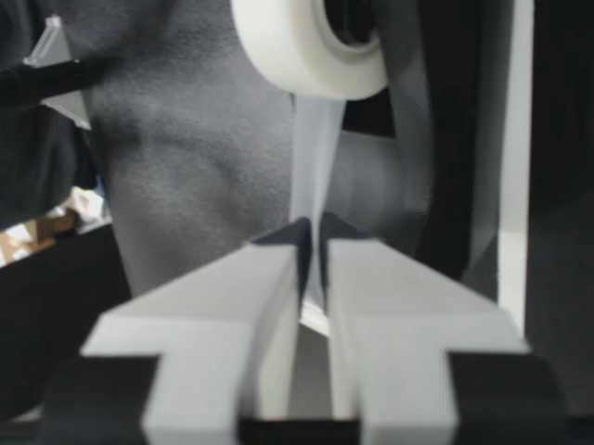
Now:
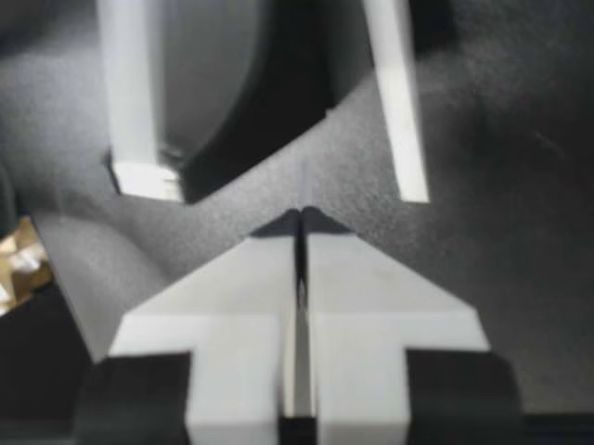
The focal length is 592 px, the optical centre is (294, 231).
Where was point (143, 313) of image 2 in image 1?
on the gripper
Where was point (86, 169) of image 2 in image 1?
[178, 192]
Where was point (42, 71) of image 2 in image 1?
[149, 101]
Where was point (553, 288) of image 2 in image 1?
out of view
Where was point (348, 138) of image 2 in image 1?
hidden
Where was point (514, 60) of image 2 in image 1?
out of view
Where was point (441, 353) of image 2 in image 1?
on the gripper
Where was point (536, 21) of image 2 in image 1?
out of view
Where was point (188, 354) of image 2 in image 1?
on the gripper
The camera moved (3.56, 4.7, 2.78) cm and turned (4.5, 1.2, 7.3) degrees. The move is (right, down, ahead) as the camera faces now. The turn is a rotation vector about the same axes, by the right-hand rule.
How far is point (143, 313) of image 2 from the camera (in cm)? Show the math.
In image 1: it moves with the camera, so can't triangulate
Estimated depth ≈ 7.0 cm
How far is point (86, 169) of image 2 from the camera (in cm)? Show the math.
In image 1: (178, 192)
Lens distortion: small
Without the rotation = (178, 192) rotated by (-4.5, -1.2, -7.3) degrees = (164, 254)
Parallax in y = 254 − 169 = 85 px
Pixels from centre = 254 − 231 = 23 px
Depth = (focal length × move down − pixels from centre × move ahead) / parallax = (592 × 4.7 − 23 × 2.78) / 85 = (2782.4 − 63.94) / 85 = 2718.46 / 85 = 32.0 cm
